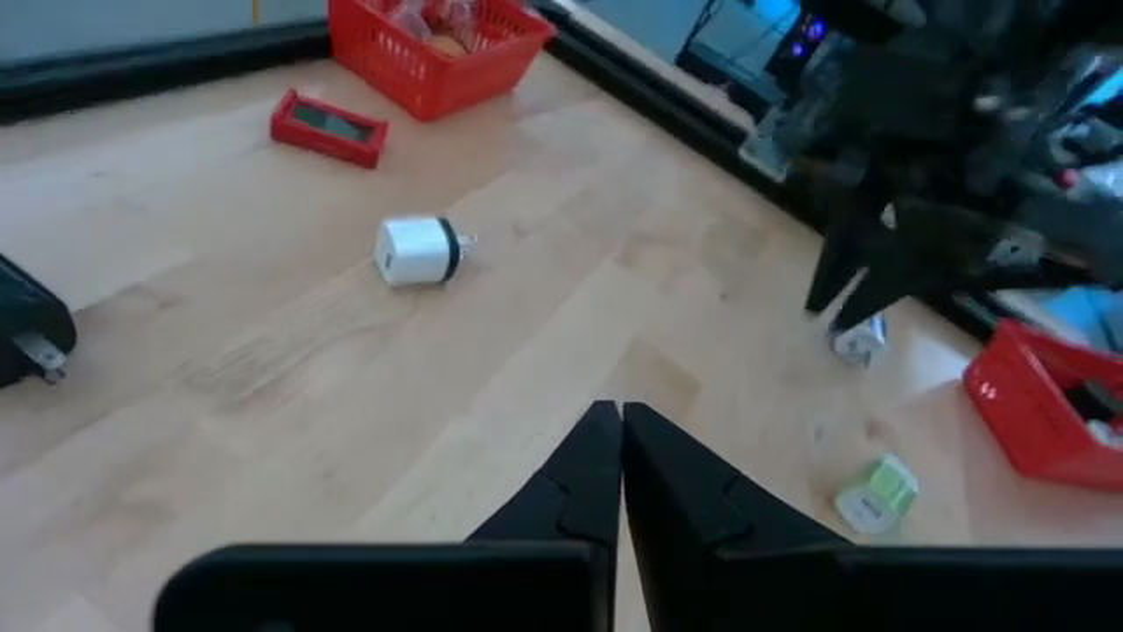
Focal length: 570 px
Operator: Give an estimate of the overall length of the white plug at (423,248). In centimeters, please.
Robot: 4.6 centimeters
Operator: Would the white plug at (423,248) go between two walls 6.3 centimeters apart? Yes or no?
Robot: yes
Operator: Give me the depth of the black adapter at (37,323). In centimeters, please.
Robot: 18.9 centimeters
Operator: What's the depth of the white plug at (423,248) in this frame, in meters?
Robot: 0.281 meters
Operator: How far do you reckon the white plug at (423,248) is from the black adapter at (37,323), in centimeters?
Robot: 14.6 centimeters
